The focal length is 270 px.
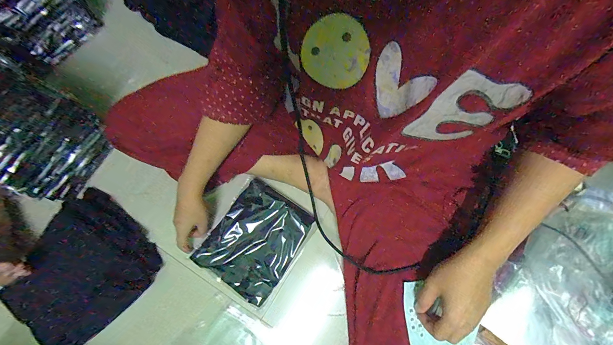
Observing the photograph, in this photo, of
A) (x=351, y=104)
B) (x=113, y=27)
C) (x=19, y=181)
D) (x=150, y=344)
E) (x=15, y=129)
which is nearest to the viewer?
(x=351, y=104)

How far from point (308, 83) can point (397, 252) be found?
0.916 ft

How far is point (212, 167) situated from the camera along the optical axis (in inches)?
16.89

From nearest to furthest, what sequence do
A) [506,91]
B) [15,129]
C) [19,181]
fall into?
[506,91], [15,129], [19,181]

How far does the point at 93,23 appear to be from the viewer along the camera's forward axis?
23.77 inches

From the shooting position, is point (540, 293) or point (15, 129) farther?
point (540, 293)

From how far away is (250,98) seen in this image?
37.2cm

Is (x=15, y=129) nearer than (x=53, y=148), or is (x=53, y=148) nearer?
(x=15, y=129)

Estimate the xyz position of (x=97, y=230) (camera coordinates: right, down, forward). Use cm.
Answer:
(-39.1, 10.9, 50.9)

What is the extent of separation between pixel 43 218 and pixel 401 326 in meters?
0.73

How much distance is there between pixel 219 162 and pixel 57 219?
0.34m

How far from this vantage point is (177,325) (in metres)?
0.49

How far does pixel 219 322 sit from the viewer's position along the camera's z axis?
491 mm

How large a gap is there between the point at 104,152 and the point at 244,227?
328mm

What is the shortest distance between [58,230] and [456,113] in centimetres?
64.3

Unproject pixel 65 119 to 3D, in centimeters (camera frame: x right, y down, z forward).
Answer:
(-40.5, -8.8, 45.6)

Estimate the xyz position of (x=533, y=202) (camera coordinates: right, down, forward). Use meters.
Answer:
(0.260, 0.034, 0.312)

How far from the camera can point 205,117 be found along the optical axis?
39.6 cm

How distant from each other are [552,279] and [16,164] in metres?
0.84

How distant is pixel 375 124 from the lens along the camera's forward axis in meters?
0.29

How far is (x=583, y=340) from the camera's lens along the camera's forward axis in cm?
39.5

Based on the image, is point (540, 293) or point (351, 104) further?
point (540, 293)

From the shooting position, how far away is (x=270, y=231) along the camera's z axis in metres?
0.50
